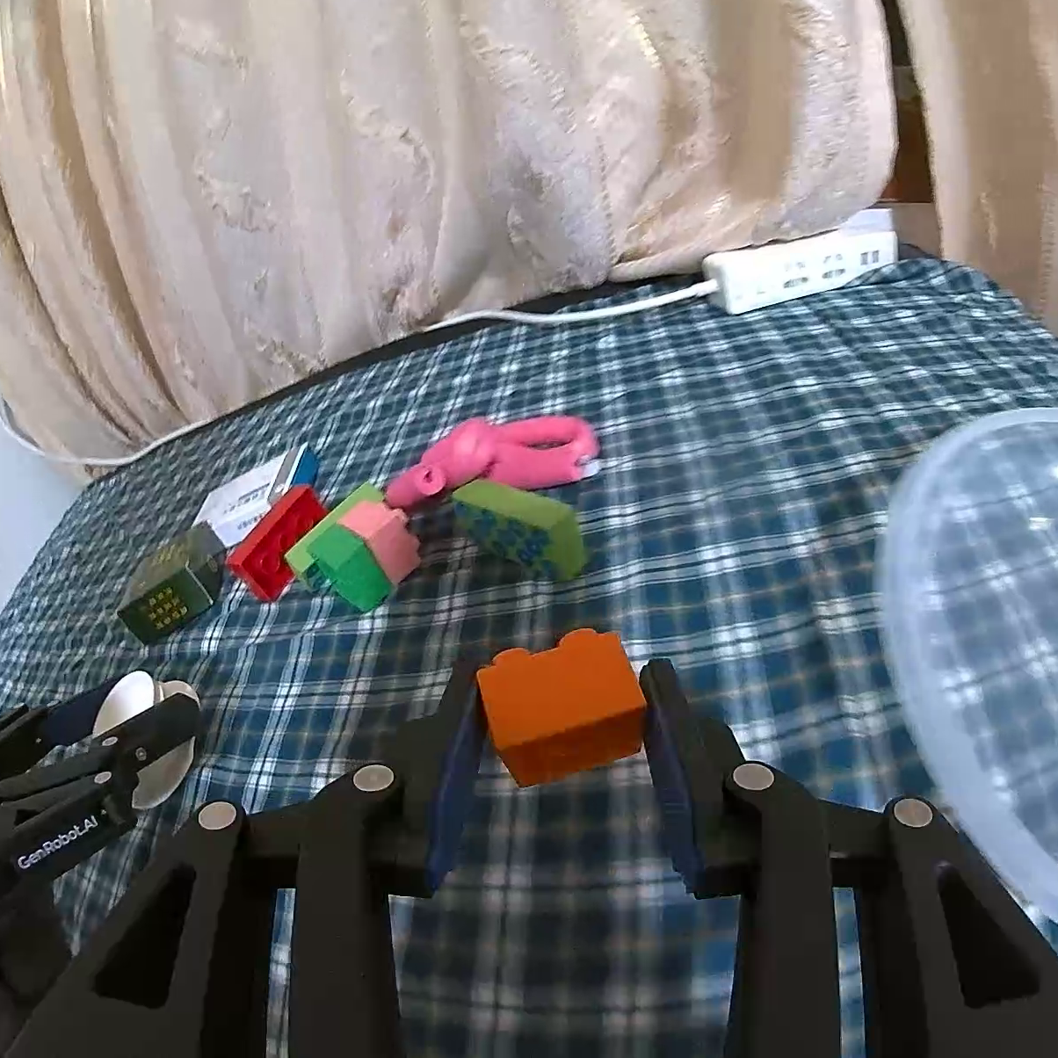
1. Measure the straight-line distance from the white power strip at pixel 772,274 to the orange block at pixel 567,711.
[A] 39 centimetres
[B] 70 centimetres
[A]
2. the orange block at pixel 567,711 how wide
[A] 2 centimetres
[B] 3 centimetres
[B]
3. How far away does the red block at pixel 255,560 sit from the point where this was shot?
[A] 13 centimetres
[B] 26 centimetres
[B]
4. depth check: the orange block at pixel 567,711 vs the white power strip at pixel 772,274, which is farther
[A] the white power strip
[B] the orange block
[A]
